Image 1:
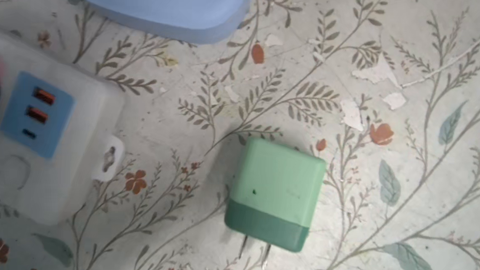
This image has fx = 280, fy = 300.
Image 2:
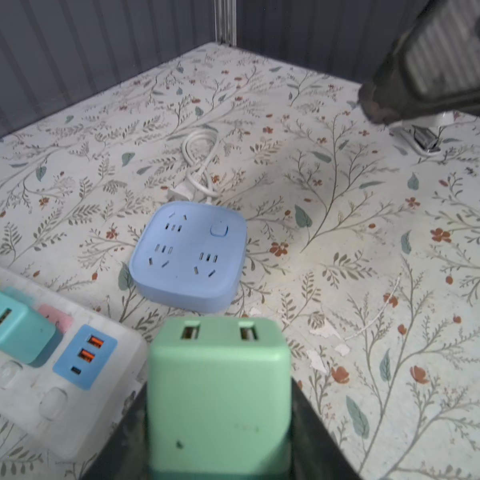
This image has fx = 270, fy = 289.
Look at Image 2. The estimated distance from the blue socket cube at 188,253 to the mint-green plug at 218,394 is 0.173 metres.
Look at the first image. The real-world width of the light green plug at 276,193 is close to 0.041 metres.
